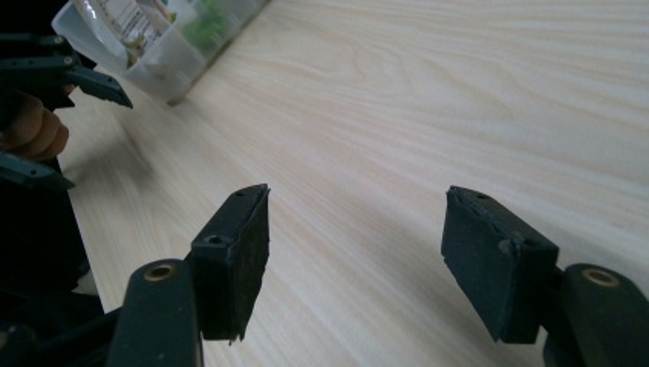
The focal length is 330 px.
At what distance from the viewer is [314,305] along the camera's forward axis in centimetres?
15.9

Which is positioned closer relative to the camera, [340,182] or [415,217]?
[415,217]

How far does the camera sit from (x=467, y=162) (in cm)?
15.6

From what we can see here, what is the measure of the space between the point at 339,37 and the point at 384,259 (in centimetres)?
17.8

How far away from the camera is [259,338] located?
165 millimetres

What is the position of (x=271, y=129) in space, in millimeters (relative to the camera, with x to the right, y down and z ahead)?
(-38, -39, 239)

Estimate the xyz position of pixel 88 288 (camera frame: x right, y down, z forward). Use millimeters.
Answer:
(-289, 129, 404)

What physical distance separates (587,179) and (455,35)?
113 millimetres

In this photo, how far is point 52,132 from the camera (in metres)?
0.286

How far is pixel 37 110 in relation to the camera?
26.8cm

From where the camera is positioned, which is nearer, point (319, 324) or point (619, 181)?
point (619, 181)

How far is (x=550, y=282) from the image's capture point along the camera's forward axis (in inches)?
2.73

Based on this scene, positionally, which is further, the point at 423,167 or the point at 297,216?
the point at 297,216

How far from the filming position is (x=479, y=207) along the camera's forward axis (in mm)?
85

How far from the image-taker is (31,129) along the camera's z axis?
26.6 cm

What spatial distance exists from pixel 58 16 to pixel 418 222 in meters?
0.408

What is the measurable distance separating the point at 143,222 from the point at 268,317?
0.153 m

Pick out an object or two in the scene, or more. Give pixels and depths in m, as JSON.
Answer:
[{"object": "bare desk", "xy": [427, 115], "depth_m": 0.180}]
